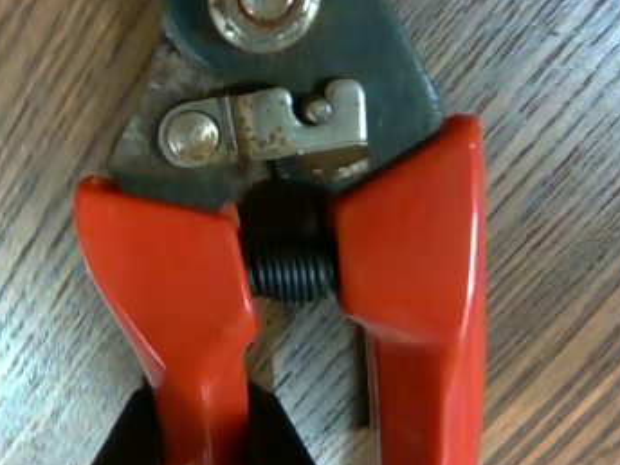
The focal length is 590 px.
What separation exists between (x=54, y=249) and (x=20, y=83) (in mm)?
25

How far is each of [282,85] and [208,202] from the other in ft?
0.06

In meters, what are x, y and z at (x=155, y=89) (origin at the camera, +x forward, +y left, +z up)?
(0.070, 0.019, 0.018)

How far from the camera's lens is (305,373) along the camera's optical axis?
0.10 meters

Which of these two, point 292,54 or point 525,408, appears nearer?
point 292,54

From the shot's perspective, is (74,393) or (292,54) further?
(74,393)

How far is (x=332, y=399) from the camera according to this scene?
0.328 feet

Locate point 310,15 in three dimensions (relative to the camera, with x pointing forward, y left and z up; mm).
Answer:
(67, 0, 25)

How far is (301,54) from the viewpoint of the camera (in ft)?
0.23

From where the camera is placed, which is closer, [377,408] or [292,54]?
[292,54]

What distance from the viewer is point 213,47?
0.07 m

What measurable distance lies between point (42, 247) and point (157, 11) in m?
0.04

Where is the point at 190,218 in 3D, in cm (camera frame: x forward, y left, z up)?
(7.1, 1.5, 0.2)

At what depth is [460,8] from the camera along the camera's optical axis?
0.08 m

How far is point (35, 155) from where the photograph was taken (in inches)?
3.02

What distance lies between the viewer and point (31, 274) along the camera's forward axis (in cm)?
8.3

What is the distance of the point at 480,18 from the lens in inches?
3.19

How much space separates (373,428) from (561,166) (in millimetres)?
50

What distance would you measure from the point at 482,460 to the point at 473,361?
37 millimetres

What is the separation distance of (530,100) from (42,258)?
73mm

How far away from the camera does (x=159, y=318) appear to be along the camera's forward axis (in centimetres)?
7.2
